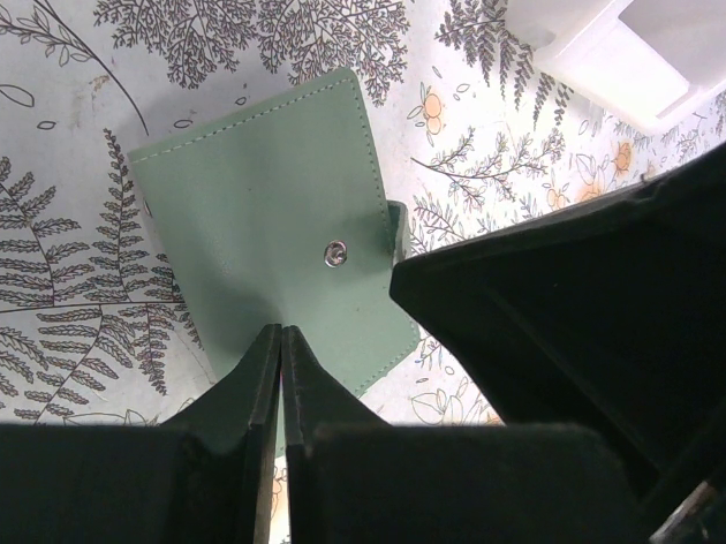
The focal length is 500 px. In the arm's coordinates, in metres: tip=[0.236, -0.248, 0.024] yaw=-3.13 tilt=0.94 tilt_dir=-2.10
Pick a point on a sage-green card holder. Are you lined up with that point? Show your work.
Sage-green card holder: pixel (261, 186)
Where the gripper would land if it went straight down: (282, 335)
Gap right in the picture ~ -0.009 m
Gap up in the picture ~ 0.043 m
Picture right, in the arm's axes = (cos(yaw), sin(yaw)) = (cos(-3.13), sin(-3.13)) = (-1.000, -0.012)
Picture up, in the arm's axes = (-sin(yaw), cos(yaw)) = (0.012, -1.000)
Move = gap right * picture right + gap up * picture up = -0.009 * (-1.000, -0.012) + 0.043 * (0.012, -1.000) = (0.010, -0.043) m
New position = tip + move = (0.236, -0.248) + (0.010, -0.043) = (0.246, -0.291) m
Distance to move = sqrt(0.010**2 + (-0.043)**2) = 0.044 m
Lined up (within 0.02 m)? 0.044 >= 0.02, so no
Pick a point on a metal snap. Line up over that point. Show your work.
Metal snap: pixel (335, 252)
Where the gripper would land if it went straight down: (282, 335)
Gap right in the picture ~ 0.021 m
Gap up in the picture ~ 0.024 m
Picture right, in the arm's axes = (cos(yaw), sin(yaw)) = (cos(-3.13), sin(-3.13)) = (-1.000, -0.012)
Picture up, in the arm's axes = (-sin(yaw), cos(yaw)) = (0.012, -1.000)
Move = gap right * picture right + gap up * picture up = 0.021 * (-1.000, -0.012) + 0.024 * (0.012, -1.000) = (-0.021, -0.024) m
New position = tip + move = (0.236, -0.248) + (-0.021, -0.024) = (0.215, -0.272) m
Distance to move = sqrt((-0.021)**2 + (-0.024)**2) = 0.032 m
Lined up to begin with (within 0.02 m)? 0.032 >= 0.02, so no
